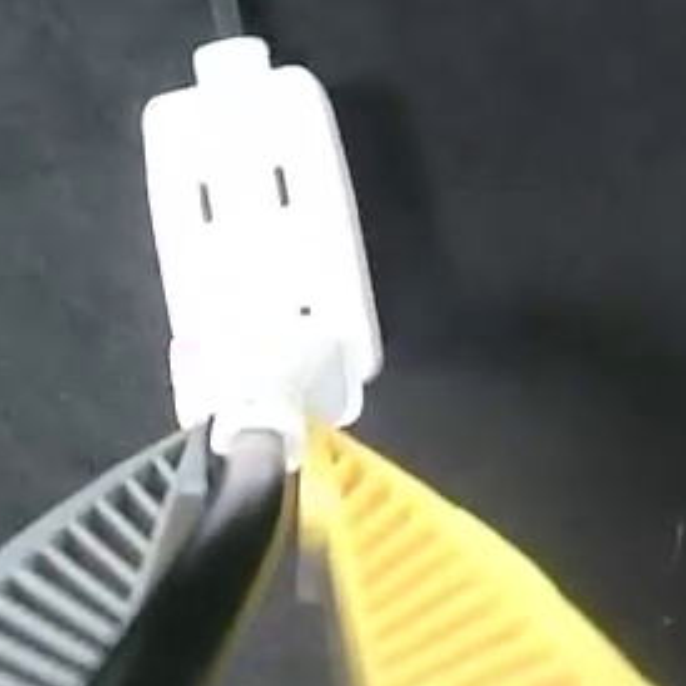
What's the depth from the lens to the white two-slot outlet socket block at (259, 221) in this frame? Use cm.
16.1 cm
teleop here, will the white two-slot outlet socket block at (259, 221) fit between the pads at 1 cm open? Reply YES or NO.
NO
